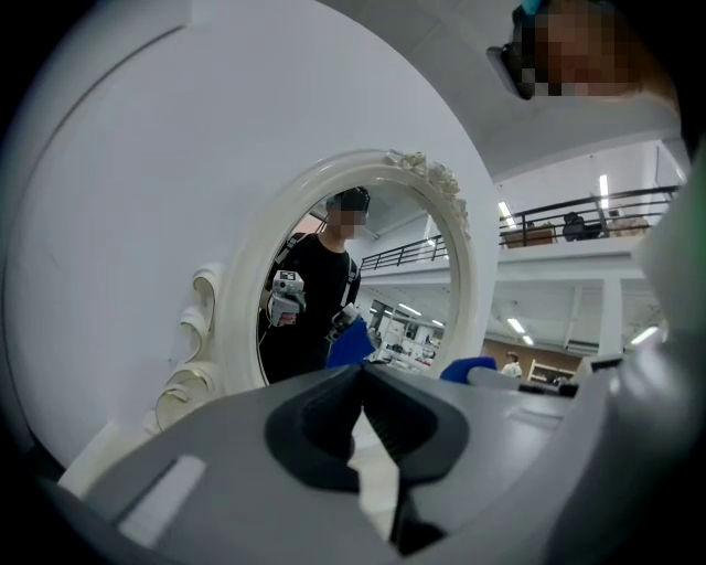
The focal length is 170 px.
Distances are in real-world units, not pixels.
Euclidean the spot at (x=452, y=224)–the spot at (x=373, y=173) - 10 inches
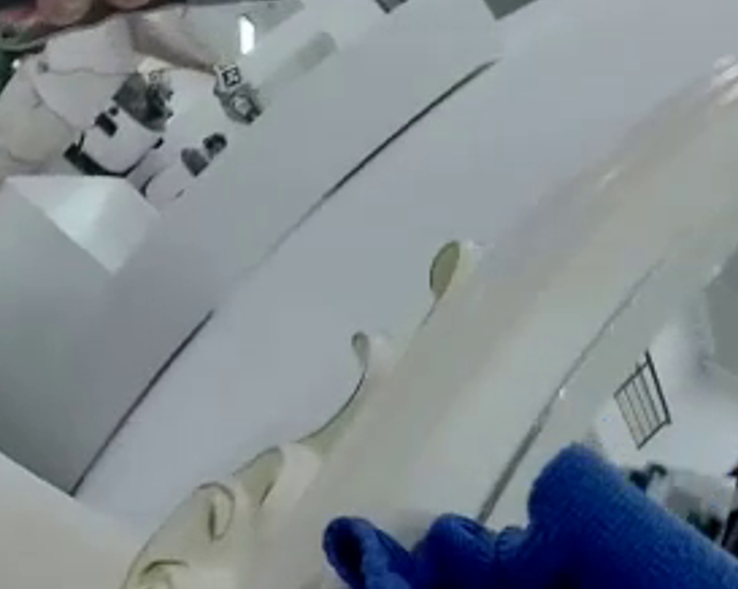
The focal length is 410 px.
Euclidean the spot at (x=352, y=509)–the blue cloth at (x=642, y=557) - 3 inches
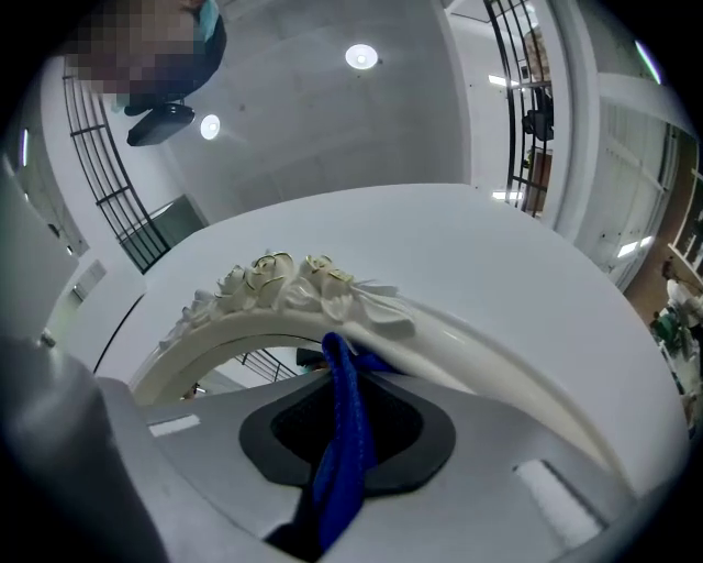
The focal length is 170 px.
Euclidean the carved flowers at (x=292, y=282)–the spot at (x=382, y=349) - 4 inches
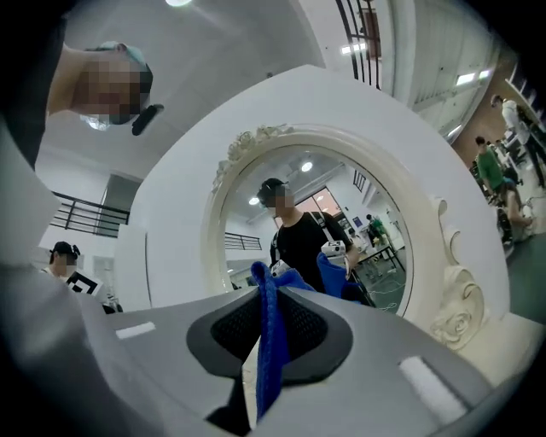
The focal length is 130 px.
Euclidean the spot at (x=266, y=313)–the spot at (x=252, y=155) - 16 inches
